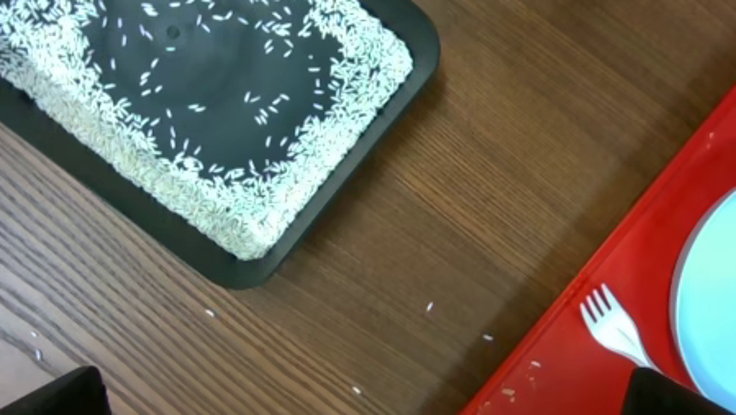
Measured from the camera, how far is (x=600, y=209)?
0.345 m

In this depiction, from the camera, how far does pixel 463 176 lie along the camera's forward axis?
337mm

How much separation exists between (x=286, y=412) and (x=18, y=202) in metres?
0.210

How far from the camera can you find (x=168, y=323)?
0.334 m

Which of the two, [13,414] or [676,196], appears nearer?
[13,414]

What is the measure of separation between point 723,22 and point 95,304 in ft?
1.432

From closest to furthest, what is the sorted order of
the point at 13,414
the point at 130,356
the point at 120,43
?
the point at 13,414 → the point at 120,43 → the point at 130,356

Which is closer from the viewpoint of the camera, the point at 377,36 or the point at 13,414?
the point at 13,414

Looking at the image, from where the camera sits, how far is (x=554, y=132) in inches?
13.30

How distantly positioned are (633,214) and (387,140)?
0.163 metres

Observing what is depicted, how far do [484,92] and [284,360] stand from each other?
21.1cm

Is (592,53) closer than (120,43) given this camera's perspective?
No

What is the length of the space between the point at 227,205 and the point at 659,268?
11.14 inches

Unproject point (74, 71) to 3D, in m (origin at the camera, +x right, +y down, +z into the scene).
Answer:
(-0.173, -0.080, 0.312)

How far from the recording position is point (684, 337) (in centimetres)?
34.6

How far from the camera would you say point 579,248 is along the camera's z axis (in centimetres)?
34.7

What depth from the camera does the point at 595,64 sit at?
1.100 ft

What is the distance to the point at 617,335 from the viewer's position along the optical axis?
348mm

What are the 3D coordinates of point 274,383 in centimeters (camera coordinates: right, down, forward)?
(-6.0, 11.3, 34.2)

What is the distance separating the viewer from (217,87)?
31.8cm

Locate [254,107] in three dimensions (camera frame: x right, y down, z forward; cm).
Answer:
(-6.8, -6.0, 32.0)

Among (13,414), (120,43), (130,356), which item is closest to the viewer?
(13,414)

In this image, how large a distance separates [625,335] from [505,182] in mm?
129
